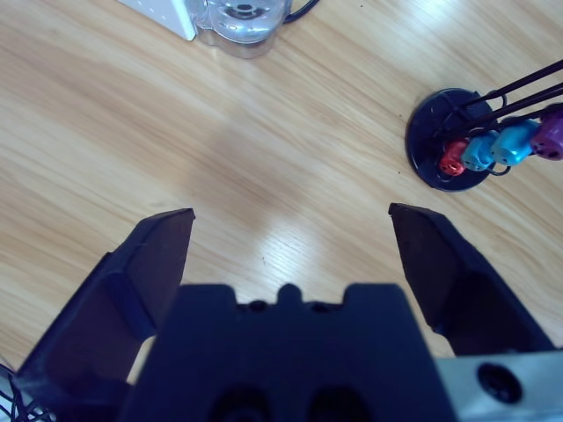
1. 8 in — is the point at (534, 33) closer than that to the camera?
no
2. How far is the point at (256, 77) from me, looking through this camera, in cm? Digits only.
26.1
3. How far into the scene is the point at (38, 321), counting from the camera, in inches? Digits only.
9.9
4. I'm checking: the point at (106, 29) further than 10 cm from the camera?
yes
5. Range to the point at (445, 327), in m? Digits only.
0.085
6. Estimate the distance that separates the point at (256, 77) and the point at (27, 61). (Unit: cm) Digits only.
21.7
